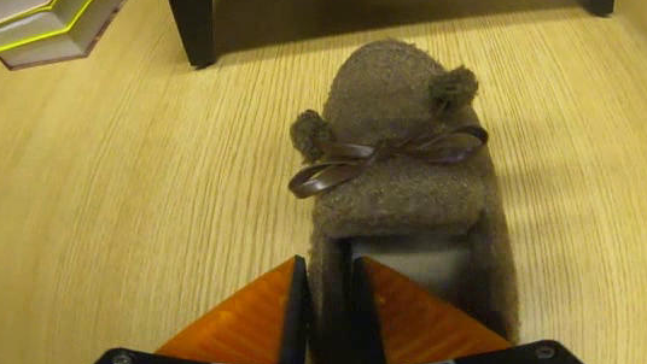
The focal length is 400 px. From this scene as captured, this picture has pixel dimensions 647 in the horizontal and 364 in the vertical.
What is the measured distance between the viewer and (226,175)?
21.5 centimetres

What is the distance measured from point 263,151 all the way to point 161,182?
66mm

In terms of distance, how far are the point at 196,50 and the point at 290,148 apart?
0.112 meters

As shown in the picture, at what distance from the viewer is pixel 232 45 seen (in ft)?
0.879

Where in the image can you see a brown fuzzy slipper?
(395, 162)

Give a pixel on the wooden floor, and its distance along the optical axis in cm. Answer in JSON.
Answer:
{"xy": [83, 186], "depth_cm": 23.4}

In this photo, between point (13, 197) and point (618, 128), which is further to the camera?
point (13, 197)

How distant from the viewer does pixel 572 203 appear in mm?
164

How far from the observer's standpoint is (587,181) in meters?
0.166

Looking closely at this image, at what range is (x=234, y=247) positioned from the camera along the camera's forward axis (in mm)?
193

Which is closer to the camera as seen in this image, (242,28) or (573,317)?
(573,317)

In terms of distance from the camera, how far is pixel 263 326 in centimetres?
10.7

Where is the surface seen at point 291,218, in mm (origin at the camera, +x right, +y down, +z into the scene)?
(-16, 21, 195)

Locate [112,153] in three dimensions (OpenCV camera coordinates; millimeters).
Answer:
(-142, -16, 241)

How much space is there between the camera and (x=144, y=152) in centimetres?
23.6

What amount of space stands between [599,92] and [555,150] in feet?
0.187

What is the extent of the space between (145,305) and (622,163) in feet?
0.854

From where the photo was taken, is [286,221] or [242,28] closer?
[286,221]

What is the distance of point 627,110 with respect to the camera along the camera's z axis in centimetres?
17.5
